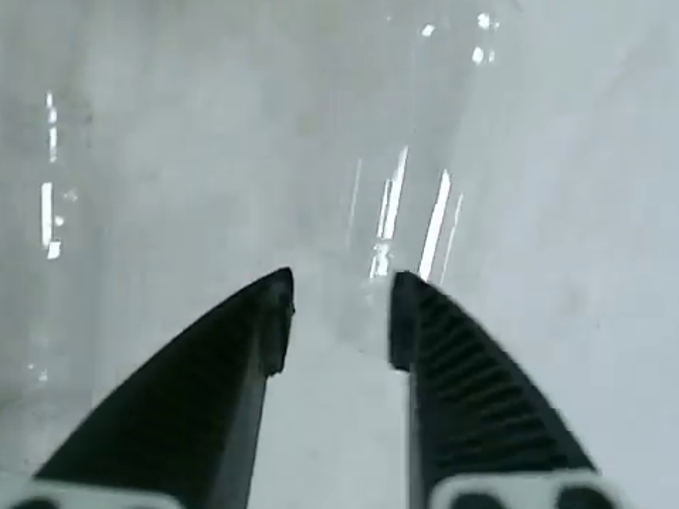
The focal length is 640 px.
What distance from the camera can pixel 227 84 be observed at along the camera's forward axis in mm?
176

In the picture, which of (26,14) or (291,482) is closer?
(26,14)

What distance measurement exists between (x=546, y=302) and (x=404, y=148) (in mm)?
68

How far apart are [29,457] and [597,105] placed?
0.222 meters

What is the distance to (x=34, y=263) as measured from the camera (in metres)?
0.201

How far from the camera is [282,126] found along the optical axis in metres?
0.180

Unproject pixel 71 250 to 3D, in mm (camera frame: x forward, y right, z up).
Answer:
(198, -82, 1)

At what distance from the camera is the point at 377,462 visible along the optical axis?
230mm

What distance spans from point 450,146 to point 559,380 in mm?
89

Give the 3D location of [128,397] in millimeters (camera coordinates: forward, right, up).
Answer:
(100, -32, -22)

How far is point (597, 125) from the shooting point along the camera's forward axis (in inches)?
6.93

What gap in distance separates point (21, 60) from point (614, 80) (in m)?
0.161

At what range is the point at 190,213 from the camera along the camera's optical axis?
7.53 inches

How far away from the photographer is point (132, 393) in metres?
0.101

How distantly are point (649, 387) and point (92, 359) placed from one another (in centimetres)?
18.5

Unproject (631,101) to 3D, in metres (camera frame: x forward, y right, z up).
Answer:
(0.173, 0.080, 0.042)

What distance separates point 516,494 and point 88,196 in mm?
153

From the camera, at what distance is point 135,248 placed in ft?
0.647

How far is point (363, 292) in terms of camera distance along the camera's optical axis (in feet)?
0.659
